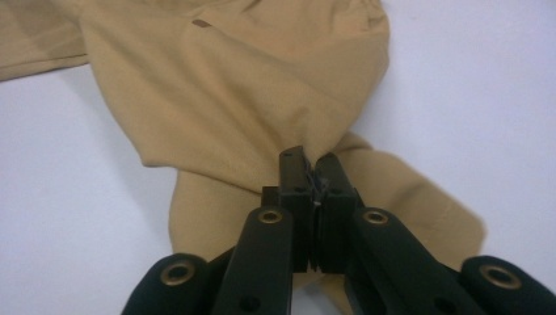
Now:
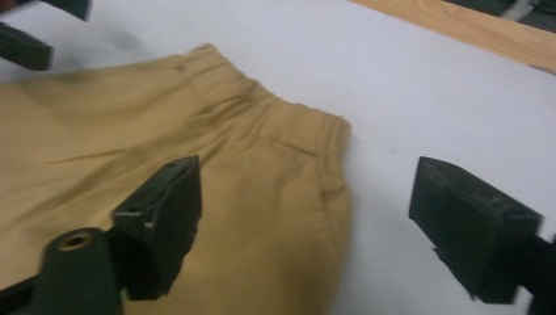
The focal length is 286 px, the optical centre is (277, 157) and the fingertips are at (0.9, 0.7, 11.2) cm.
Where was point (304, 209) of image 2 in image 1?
[354, 29]
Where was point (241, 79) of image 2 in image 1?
out of view
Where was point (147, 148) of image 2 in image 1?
out of view
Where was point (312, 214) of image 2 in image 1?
[362, 32]
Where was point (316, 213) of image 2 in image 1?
[365, 32]
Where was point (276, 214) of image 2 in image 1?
[330, 31]
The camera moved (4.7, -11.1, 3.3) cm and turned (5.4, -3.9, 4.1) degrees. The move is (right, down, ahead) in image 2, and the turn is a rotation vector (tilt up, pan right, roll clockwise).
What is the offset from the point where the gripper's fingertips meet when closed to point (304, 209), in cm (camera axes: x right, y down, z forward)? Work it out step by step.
Match in image 1: (354, 29)
Lens distortion: small
With the camera's turn undone = (354, 29) rotated by (-5.4, 3.9, -4.1) degrees = (364, 52)
Parallax in y = 52 - 209 = -157 px
Pixels from centre = 52 - 157 = -105 px
Depth = (focal length × move down - pixels from centre × move ahead) / parallax = (286 × (-11.1) - (-105) × 3.3) / (-157) = (-3174.6 - (-346.5)) / (-157) = -2828.1 / (-157) = 18.0 cm
Right of the camera = (x - centre x) × depth / focal length = (304 - 277) × 18.0 / 286 = 1.7 cm
Down from the camera = (y - centre y) × depth / focal length = (209 - 157) × 18.0 / 286 = 3.3 cm
From the fingertips = (right, down, depth) - fingertips = (1.7, 3.3, 18.0) - (0.9, 0.7, 11.2) = (0.8, 2.6, 6.8) cm
Between the fingers? no
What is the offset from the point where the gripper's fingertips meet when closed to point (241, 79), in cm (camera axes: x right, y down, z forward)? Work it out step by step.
Match in image 1: out of view, so can't triangulate
Depth by eye ≈ 24.4 cm
Right of the camera = (x - centre x) × depth / focal length = (241 - 277) × 24.4 / 286 = -3.1 cm
Down from the camera = (y - centre y) × depth / focal length = (79 - 157) × 24.4 / 286 = -6.7 cm
From the fingertips = (right, down, depth) - fingertips = (-3.1, -6.7, 24.4) - (0.9, 0.7, 11.2) = (-4.0, -7.4, 13.2) cm
Between the fingers? no
